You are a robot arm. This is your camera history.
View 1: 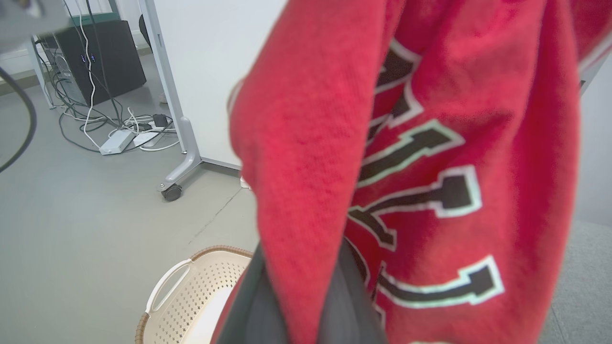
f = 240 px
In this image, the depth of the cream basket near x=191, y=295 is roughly 496 millimeters.
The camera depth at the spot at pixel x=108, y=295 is 554 millimeters.
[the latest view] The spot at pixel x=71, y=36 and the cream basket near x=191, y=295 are 1614 millimeters apart.
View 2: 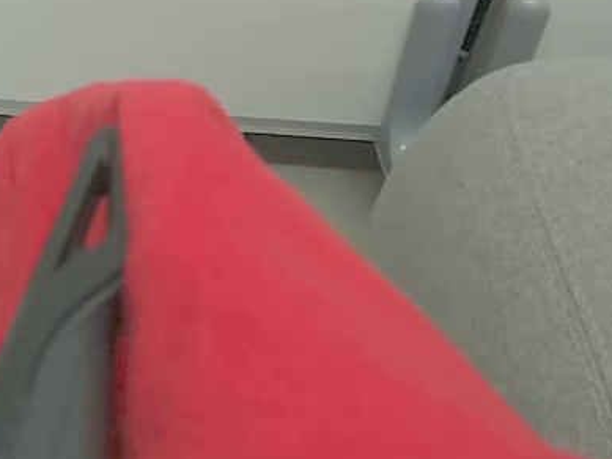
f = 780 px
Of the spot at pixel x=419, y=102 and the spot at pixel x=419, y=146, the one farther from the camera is the spot at pixel x=419, y=102.
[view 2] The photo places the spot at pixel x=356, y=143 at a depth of 914 millimeters.
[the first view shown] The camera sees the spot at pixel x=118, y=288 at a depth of 571 millimeters.
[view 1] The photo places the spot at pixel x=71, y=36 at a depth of 1205 millimeters.
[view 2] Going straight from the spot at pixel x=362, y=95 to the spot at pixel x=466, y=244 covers 411 millimeters.
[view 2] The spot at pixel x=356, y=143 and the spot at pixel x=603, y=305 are 601 millimeters apart.
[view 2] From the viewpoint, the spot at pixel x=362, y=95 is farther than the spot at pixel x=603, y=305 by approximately 448 millimeters.
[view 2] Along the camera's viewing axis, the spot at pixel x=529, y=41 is 742 millimeters out.
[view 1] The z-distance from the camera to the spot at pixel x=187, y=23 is 619 millimeters.
